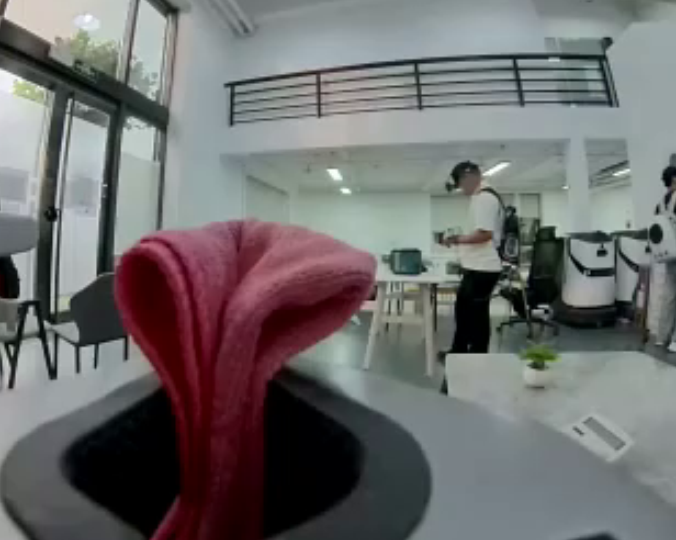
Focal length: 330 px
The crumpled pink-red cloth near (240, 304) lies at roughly 0.09 meters from the camera.
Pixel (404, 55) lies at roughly 4.19 meters from the camera.
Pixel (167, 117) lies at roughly 3.54 meters from the camera.
